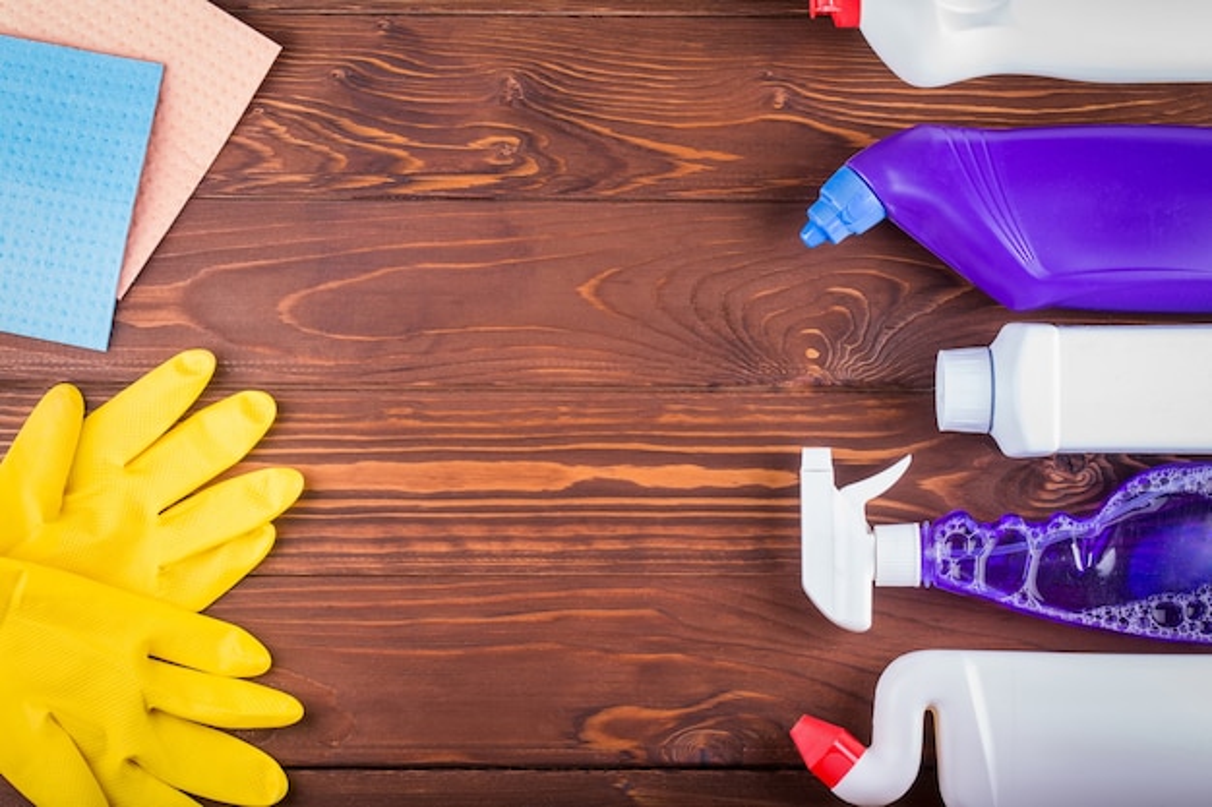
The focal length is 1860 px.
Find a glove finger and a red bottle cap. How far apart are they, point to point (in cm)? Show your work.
Glove finger: at (204, 448), depth ≈ 94.3 cm
Red bottle cap: at (825, 749), depth ≈ 90.4 cm
Difference in the image plane ≈ 34.4 cm
Depth difference = 94.3 - 90.4 = 3.9 cm
Straight-line distance = √(difference in the image plane² + depth difference²) = √(34.4² + 3.9²) = 34.6 cm
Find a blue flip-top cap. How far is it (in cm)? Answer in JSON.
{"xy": [843, 209], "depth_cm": 93.1}
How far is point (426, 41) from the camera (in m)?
0.984
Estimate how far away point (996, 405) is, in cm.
91.9
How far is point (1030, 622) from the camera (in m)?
0.938
